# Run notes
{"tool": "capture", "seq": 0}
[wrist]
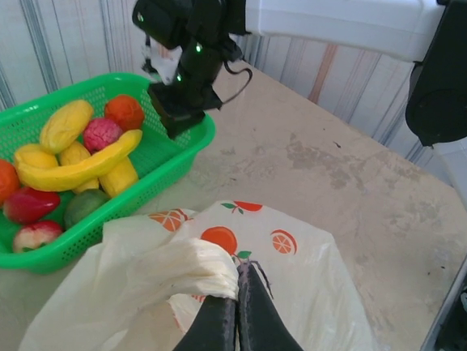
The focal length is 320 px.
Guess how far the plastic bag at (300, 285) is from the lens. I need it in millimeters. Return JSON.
{"result_mm": 375}

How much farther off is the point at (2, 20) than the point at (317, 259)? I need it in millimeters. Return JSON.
{"result_mm": 106}

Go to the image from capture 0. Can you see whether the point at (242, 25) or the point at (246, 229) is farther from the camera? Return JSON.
{"result": "point at (246, 229)"}

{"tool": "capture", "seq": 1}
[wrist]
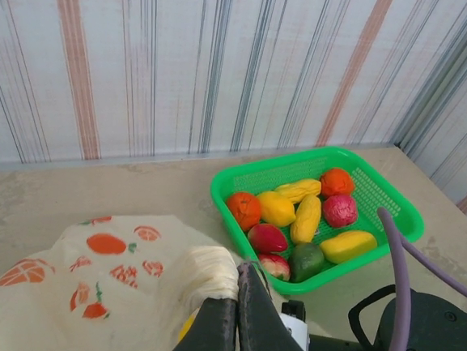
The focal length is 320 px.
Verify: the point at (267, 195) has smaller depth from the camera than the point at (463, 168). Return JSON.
{"result": true}

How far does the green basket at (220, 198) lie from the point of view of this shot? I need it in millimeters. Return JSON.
{"result_mm": 555}

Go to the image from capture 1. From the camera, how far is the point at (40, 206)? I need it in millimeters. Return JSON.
{"result_mm": 588}

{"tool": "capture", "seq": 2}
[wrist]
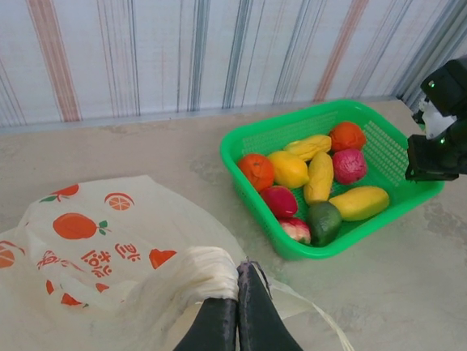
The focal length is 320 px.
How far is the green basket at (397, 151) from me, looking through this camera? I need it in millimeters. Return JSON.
{"result_mm": 604}

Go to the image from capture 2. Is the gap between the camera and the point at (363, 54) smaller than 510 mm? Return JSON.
{"result": false}

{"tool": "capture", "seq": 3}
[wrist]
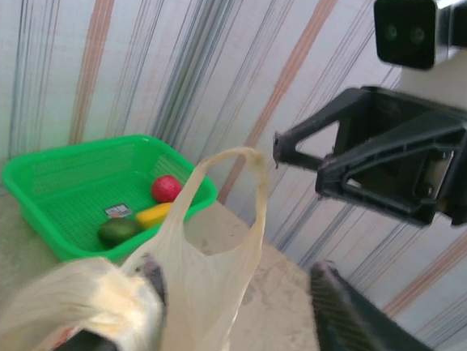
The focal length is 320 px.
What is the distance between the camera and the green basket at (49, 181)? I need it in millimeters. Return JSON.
{"result_mm": 613}

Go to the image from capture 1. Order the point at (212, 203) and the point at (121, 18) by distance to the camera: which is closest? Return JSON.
{"result": "point at (121, 18)"}

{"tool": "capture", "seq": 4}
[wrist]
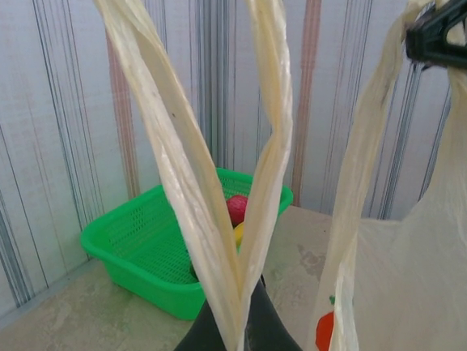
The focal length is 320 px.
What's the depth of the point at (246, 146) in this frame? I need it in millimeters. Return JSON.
{"result_mm": 884}

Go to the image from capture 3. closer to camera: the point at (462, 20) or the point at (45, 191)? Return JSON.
{"result": "point at (462, 20)"}

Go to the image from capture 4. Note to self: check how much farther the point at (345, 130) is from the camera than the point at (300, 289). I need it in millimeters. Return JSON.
{"result_mm": 202}

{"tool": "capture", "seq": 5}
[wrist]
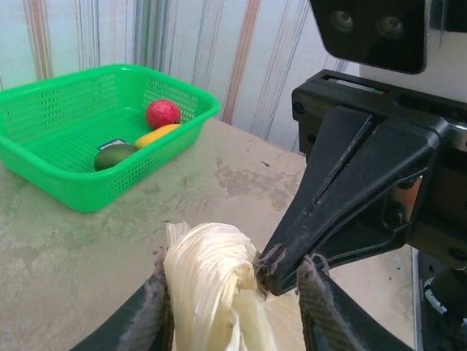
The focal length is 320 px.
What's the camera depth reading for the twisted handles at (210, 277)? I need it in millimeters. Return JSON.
{"result_mm": 102}

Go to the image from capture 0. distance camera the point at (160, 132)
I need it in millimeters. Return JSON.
{"result_mm": 619}

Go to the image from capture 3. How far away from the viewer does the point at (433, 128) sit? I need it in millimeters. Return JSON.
{"result_mm": 161}

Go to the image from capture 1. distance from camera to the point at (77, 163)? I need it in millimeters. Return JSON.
{"result_mm": 697}

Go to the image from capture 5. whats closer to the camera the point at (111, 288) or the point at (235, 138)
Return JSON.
{"result": "point at (111, 288)"}

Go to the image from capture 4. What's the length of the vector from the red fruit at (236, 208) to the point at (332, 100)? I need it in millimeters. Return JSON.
{"result_mm": 337}

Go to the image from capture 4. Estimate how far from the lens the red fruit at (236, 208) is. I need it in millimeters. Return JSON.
{"result_mm": 676}

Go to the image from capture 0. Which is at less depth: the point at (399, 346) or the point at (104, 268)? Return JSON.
{"result": "point at (104, 268)"}

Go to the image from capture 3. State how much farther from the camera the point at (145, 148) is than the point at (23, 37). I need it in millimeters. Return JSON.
{"result_mm": 289}

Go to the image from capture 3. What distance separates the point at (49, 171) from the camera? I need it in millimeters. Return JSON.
{"result_mm": 604}

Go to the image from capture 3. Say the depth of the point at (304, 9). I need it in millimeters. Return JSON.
{"result_mm": 701}

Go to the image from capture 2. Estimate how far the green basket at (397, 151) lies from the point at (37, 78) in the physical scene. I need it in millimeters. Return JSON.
{"result_mm": 692}

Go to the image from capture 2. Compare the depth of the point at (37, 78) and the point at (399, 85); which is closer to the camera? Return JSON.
{"result": "point at (37, 78)"}

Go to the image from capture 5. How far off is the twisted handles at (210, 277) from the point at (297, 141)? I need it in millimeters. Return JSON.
{"result_mm": 716}

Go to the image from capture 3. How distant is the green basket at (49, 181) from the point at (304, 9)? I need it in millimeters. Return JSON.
{"result_mm": 655}

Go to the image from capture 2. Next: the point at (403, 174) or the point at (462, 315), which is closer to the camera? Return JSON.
{"result": "point at (462, 315)"}

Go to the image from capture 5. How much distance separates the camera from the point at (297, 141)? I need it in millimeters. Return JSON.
{"result_mm": 788}

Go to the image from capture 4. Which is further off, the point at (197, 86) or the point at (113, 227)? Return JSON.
{"result": "point at (197, 86)"}

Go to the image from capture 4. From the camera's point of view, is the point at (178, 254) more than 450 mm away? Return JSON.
{"result": true}

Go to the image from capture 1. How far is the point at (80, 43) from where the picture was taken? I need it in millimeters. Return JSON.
{"result_mm": 550}

